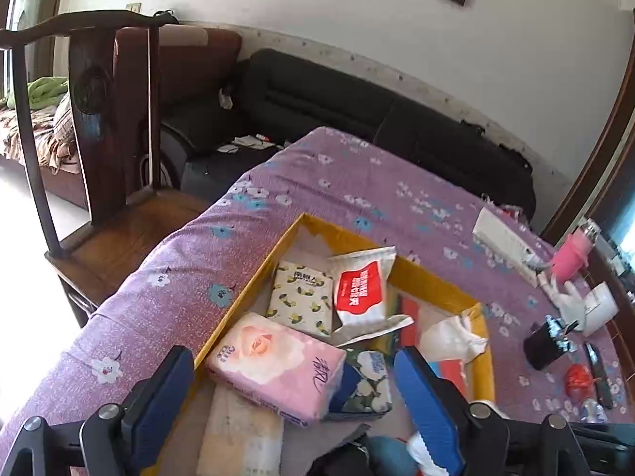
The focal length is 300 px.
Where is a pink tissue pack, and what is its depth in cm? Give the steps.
Location: (286, 371)
Opposite edges: (219, 342), (333, 393)
Apparent size = √((333 - 219)² + (393 - 342)²) = 125 px
True size ≈ 7.6 cm
Distance = focal length · true size / apparent size = 300 · 7.6 / 125 = 18.2 cm
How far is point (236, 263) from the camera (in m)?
0.27
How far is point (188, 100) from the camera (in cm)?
122.3
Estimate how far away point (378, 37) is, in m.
1.24
